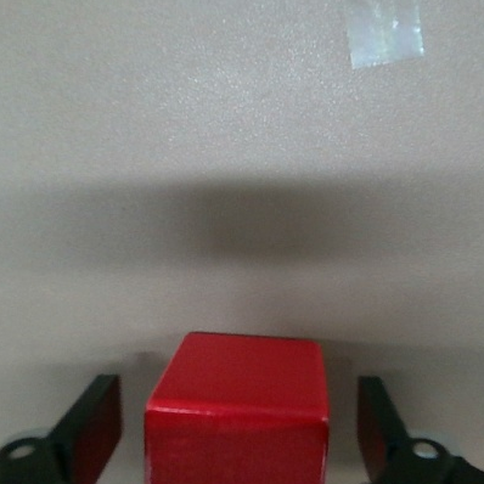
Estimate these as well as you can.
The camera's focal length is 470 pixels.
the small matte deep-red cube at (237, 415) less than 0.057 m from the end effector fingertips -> Yes
